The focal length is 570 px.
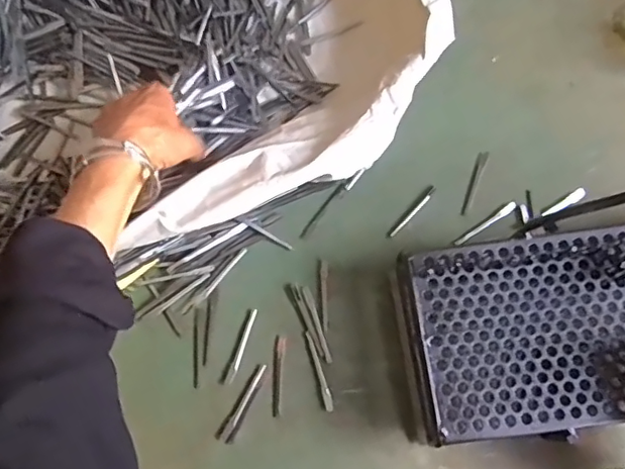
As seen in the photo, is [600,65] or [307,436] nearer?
[307,436]

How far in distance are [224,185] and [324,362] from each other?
0.17 meters

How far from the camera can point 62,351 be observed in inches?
10.90

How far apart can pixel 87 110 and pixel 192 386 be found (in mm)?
290

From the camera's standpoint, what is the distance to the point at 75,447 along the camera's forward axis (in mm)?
256

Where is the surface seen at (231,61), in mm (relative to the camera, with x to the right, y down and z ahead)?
(-80, -171, 558)

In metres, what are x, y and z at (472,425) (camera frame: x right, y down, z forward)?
(0.113, 0.135, 0.403)

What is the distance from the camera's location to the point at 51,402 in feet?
0.84

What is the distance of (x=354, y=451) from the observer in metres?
0.46

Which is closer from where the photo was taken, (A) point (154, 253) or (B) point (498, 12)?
(A) point (154, 253)

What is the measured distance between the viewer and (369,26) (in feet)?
1.83

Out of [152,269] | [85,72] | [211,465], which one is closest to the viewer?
[211,465]

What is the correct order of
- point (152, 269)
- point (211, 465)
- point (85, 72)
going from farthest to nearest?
1. point (85, 72)
2. point (152, 269)
3. point (211, 465)

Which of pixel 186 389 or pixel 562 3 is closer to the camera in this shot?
pixel 186 389

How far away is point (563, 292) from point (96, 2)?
0.52 m

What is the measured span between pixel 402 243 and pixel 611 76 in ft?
0.95

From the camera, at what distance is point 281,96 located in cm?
55.1

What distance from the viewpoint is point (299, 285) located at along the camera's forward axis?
1.642 ft

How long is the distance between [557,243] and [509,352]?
96 millimetres

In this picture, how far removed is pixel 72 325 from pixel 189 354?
0.21 m

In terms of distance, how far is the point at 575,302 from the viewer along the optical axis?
1.408ft

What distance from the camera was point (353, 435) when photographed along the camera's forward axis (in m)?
0.47

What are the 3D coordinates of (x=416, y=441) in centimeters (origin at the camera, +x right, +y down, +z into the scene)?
(8.4, 16.8, 46.0)
